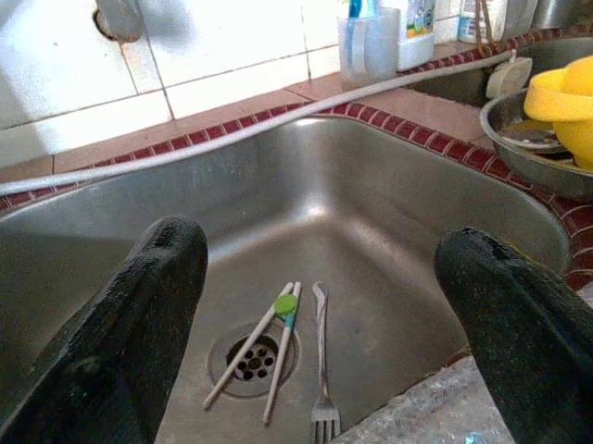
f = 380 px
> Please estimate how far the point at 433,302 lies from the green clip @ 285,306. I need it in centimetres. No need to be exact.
Estimated: 14 centimetres.
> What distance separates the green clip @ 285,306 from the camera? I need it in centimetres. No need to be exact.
Depth: 38 centimetres.
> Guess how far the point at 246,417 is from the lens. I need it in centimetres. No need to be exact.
Approximately 30 centimetres.
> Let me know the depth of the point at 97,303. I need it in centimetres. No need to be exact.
7 centimetres or so.
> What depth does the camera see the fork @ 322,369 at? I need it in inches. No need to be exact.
Approximately 13 inches.
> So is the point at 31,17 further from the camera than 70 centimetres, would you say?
Nope.
